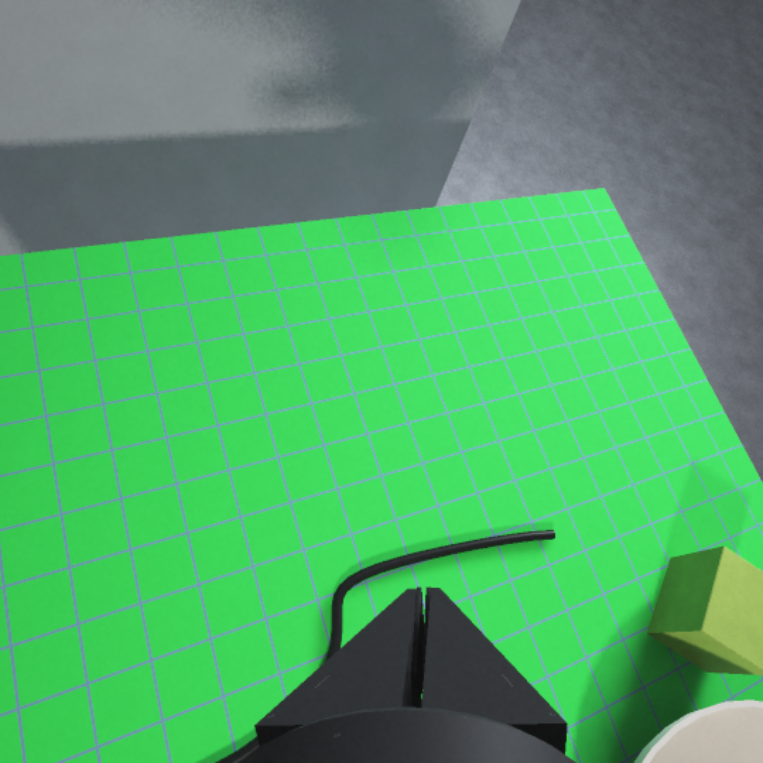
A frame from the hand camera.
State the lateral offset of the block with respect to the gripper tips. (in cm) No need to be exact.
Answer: Just about 16cm to the right.
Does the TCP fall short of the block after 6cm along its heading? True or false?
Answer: True
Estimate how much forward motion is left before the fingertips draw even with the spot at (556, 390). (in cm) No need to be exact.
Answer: 27cm from the fingertips.
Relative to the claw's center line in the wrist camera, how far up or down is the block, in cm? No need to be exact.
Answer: About 13cm down.
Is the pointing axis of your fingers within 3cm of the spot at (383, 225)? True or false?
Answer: False
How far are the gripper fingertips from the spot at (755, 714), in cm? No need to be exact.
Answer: About 27cm straight-line.
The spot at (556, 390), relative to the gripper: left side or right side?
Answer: The answer is right.
